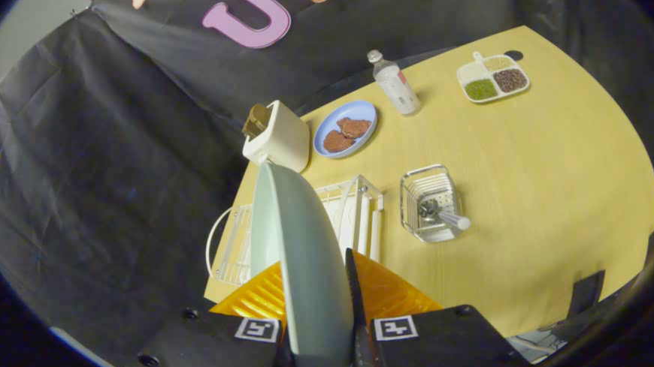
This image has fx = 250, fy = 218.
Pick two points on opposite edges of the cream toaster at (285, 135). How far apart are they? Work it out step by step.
Real size ≈ 20.6 cm
Opposite edges: (244, 127), (311, 141)
Apparent size = √((311 − 244)² + (141 − 127)²) = 68 px
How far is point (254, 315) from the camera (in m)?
0.073
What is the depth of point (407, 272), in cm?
35.3
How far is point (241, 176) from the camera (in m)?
1.119
